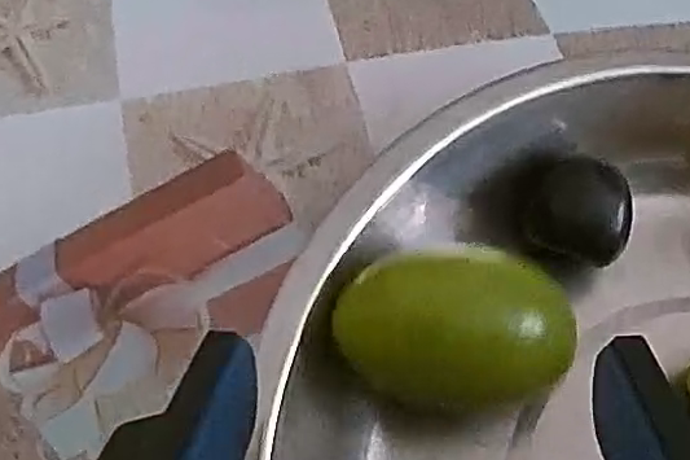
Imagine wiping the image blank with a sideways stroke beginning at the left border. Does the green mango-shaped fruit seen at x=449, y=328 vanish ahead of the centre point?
No.
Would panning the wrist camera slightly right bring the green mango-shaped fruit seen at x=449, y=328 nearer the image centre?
Yes.
